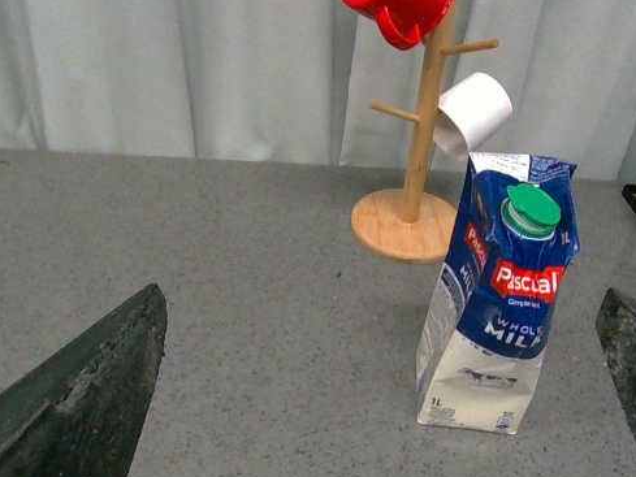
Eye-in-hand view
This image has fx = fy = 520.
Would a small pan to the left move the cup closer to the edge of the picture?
Yes
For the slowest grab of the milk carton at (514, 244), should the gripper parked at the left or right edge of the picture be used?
Left
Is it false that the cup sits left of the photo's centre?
Yes
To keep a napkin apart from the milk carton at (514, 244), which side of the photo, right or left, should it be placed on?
Left
